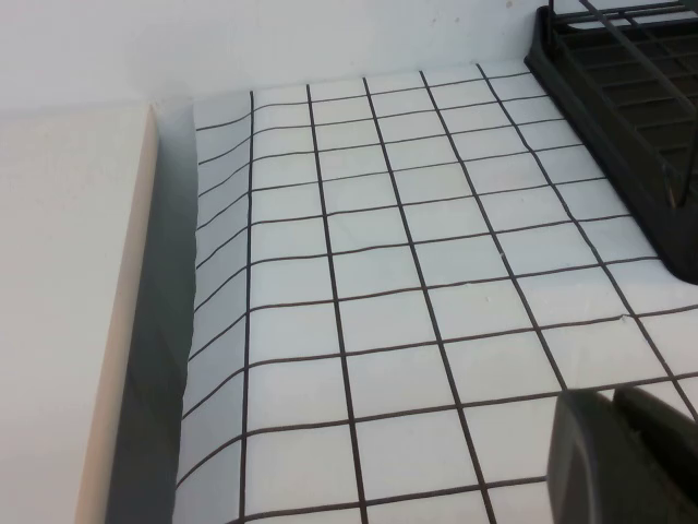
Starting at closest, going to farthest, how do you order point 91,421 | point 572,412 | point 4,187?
point 572,412
point 91,421
point 4,187

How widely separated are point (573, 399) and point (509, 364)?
25.9 cm

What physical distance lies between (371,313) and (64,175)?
26.2 centimetres

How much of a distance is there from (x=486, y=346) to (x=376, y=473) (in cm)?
9.7

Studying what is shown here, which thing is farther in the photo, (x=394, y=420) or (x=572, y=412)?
(x=394, y=420)

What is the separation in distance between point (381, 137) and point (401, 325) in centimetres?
19.5

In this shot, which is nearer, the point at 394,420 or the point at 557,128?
the point at 394,420

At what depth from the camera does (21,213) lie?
0.460 meters

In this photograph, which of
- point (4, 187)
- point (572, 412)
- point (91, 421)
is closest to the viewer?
point (572, 412)

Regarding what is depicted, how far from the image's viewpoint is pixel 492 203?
0.458m

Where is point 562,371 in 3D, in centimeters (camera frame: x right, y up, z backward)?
(11.2, -5.5, -35.5)

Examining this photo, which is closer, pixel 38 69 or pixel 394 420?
pixel 394 420

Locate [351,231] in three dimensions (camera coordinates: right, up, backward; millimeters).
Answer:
(0, 25, -444)

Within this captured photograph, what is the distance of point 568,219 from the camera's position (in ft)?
1.442

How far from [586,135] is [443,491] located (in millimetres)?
305

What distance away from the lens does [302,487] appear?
1.043ft

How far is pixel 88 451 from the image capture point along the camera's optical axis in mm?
320

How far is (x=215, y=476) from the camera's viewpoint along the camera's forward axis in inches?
13.04

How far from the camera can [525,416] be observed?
337mm

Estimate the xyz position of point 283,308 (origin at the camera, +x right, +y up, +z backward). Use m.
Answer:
(-0.041, -0.024, -0.398)

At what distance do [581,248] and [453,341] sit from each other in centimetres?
11.3

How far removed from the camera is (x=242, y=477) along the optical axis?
0.327m

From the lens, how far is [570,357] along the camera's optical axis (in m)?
0.360
